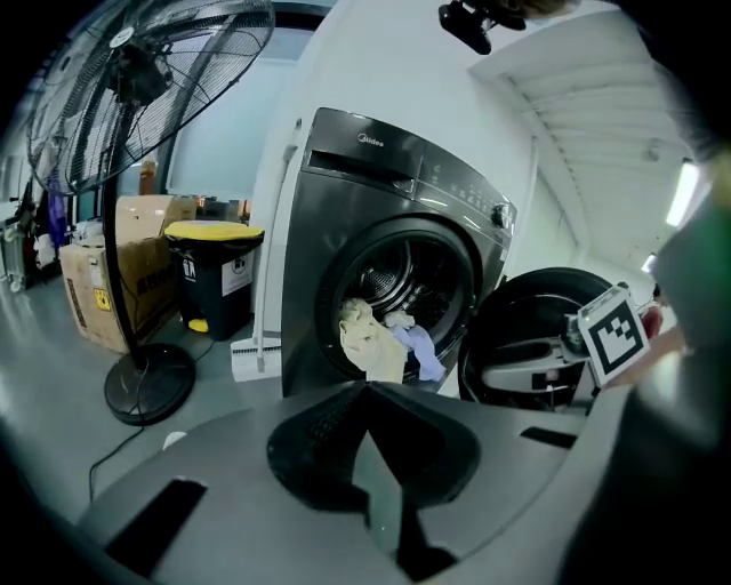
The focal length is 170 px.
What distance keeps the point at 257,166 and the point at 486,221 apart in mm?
1413

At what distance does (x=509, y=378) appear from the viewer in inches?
5.58

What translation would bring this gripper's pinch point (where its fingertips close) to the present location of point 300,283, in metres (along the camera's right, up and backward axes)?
(-0.127, 0.074, -0.207)

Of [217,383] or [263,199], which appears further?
[263,199]

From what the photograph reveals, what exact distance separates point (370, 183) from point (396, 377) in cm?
45.5

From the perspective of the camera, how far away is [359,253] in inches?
12.72

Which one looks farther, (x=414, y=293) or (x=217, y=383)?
(x=414, y=293)

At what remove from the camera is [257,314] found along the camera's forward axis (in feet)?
1.87

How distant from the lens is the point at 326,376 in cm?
42.5

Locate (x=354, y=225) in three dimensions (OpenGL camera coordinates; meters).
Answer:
(-0.015, 0.123, -0.292)

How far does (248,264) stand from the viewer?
794 mm

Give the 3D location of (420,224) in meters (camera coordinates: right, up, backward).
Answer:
(0.119, 0.145, -0.330)

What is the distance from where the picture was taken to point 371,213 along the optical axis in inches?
11.33

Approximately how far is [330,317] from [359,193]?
0.25m

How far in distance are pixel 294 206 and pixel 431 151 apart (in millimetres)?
278

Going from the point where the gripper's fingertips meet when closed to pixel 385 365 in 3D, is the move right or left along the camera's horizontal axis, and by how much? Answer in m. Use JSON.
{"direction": "right", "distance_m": 0.049}

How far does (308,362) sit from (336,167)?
16.59 inches

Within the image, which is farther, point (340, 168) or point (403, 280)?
point (403, 280)

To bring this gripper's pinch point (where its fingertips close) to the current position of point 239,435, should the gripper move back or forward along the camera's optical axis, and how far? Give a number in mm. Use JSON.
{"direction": "back", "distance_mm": 67}

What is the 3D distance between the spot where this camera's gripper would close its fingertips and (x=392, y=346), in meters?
0.34

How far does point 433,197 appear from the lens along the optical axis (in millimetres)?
297

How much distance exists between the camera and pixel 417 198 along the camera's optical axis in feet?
0.96

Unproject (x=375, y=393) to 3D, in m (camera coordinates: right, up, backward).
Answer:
(0.007, -0.059, -0.094)

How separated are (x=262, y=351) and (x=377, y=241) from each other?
0.59 metres

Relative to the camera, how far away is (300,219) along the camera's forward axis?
272 mm

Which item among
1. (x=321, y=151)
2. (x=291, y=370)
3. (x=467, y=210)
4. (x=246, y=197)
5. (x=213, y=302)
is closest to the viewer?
(x=321, y=151)

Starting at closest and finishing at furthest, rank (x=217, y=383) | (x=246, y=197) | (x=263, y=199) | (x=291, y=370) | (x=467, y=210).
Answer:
1. (x=467, y=210)
2. (x=291, y=370)
3. (x=217, y=383)
4. (x=263, y=199)
5. (x=246, y=197)
